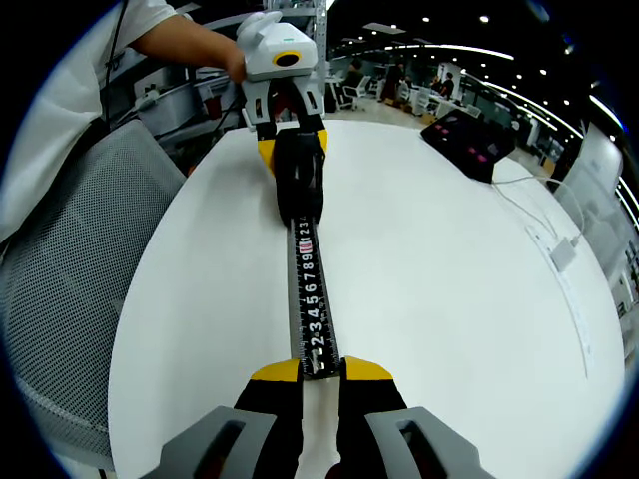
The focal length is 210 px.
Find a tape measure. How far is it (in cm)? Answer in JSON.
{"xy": [316, 331], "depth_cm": 12.7}
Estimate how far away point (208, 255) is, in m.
0.186
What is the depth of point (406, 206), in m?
0.242
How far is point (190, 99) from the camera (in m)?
0.930
